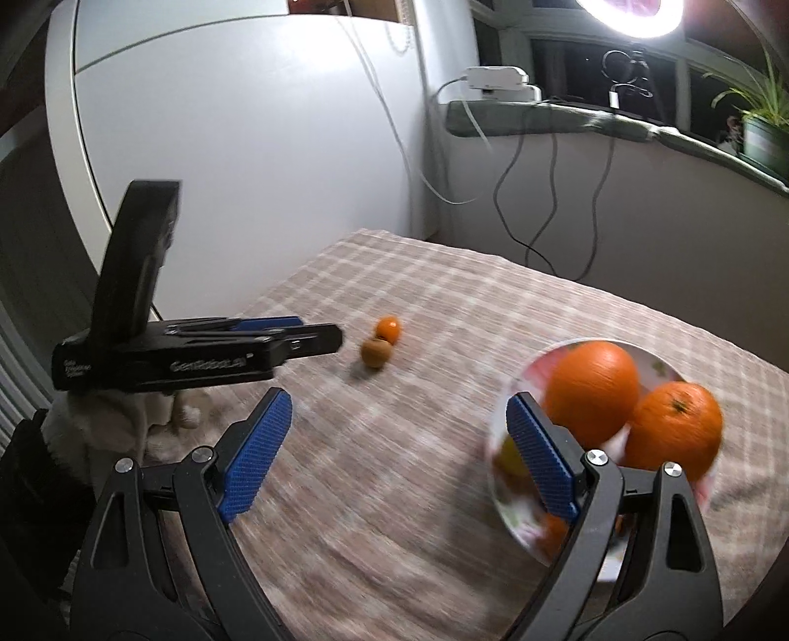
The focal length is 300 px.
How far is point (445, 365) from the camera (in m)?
0.26
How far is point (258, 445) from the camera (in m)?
0.08
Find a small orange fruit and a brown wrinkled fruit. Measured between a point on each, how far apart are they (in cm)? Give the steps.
Small orange fruit: pixel (387, 328), depth ~ 27.9 cm
Brown wrinkled fruit: pixel (376, 350), depth ~ 25.8 cm
Gap across the image ~ 2.0 cm
Depth gap = 27.9 - 25.8 = 2.1 cm
Total distance = sqrt(gap across the image**2 + depth gap**2) = sqrt(2.0**2 + 2.1**2) = 2.9 cm
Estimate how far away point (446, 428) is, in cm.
20.8
